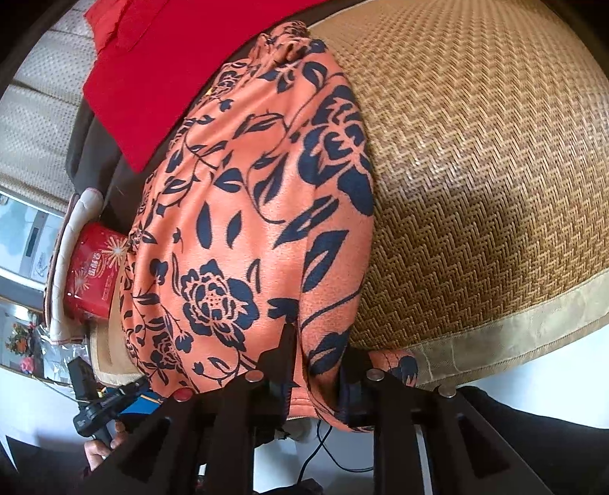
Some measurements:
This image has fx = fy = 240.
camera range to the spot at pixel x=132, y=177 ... 0.59 m.
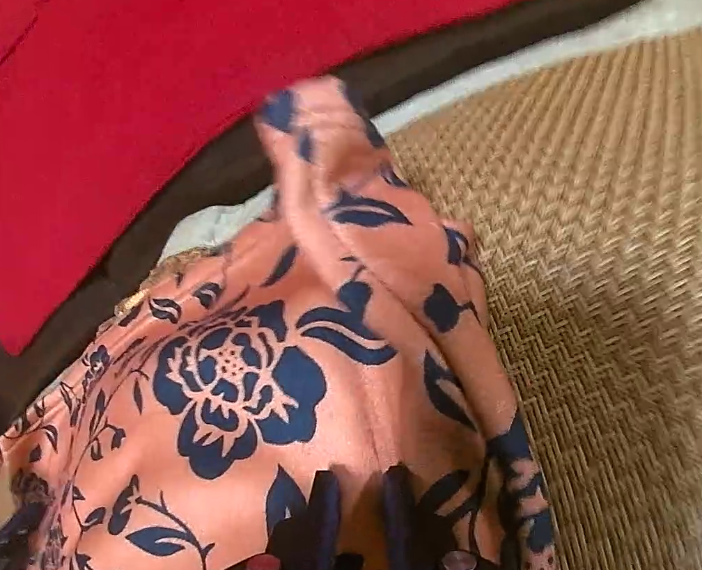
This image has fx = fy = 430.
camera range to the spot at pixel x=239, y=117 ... 0.33 m.
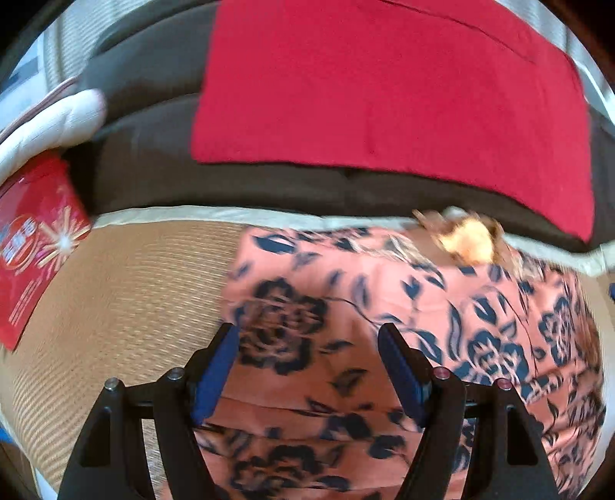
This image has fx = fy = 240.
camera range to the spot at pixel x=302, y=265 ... 0.20 m.
